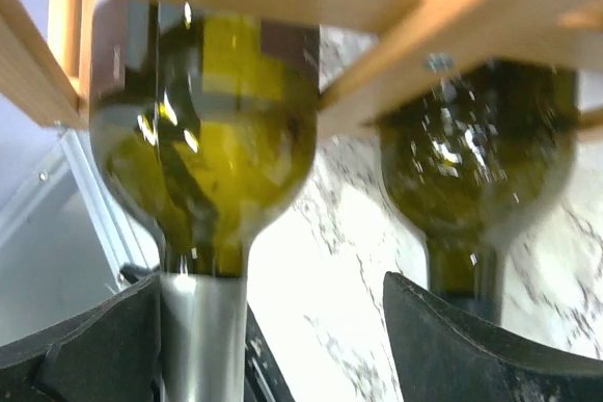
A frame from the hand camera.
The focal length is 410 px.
> With pixel x growing to the right, is the gripper's x-coordinate smaller or larger than the wine bottle @ <478, 152>'s in the camera image?
smaller
> Which half of the photo, left or right, would you crop off to get rid of the part of the rack @ <559, 22>?
right
